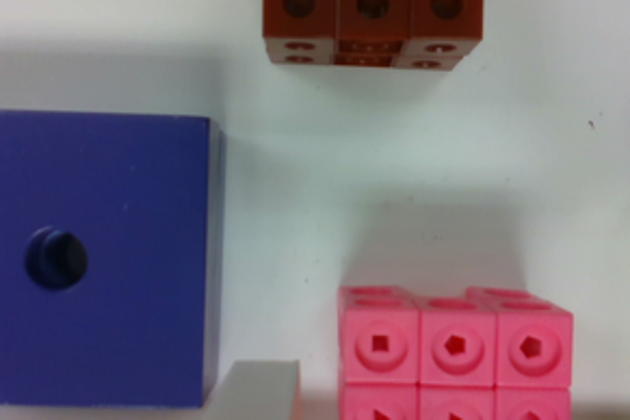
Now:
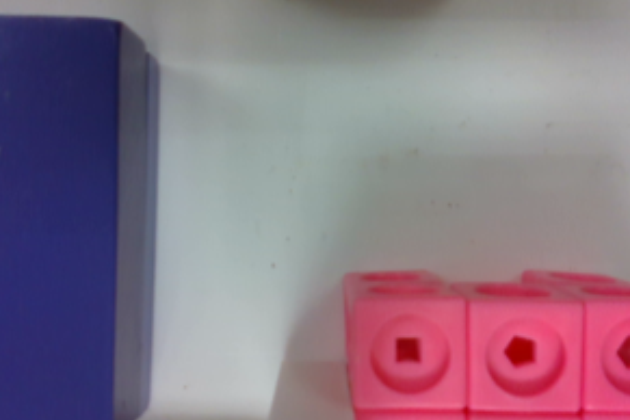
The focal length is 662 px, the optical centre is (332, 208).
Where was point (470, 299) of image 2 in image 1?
[422, 310]
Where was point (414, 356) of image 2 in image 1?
[384, 347]
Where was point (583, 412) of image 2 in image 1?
[496, 387]
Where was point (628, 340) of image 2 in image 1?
[528, 339]
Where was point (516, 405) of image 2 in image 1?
[451, 381]
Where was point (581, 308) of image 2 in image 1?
[495, 318]
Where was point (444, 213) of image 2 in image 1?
[413, 246]
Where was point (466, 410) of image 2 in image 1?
[418, 384]
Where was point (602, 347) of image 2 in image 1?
[509, 344]
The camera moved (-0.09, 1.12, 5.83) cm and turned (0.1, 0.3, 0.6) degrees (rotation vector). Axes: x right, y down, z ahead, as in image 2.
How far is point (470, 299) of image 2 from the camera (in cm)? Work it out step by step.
Same point in image 1: (422, 310)
Lens distortion: small
Without the rotation = (422, 310) rotated by (-0.1, -0.3, -0.6) degrees = (420, 310)
Parallax in x = 420 − 470 = -50 px
Pixels from centre = 420 − 332 = 88 px
Depth = (focal length × move right − pixels from centre × move ahead) / parallax = (662 × (-0.09) − 88 × 5.83) / (-50) = (-59.58 − 513.04) / (-50) = -572.62 / (-50) = 11.5 cm
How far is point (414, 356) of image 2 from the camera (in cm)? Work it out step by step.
Same point in image 1: (384, 347)
Lens distortion: small
Without the rotation = (384, 347) rotated by (-0.1, -0.3, -0.6) degrees = (382, 348)
Parallax in x = 382 − 414 = -32 px
Pixels from centre = 382 − 332 = 50 px
Depth = (focal length × move right − pixels from centre × move ahead) / parallax = (662 × (-0.09) − 50 × 5.83) / (-32) = (-59.58 − 291.5) / (-32) = -351.08 / (-32) = 11.0 cm
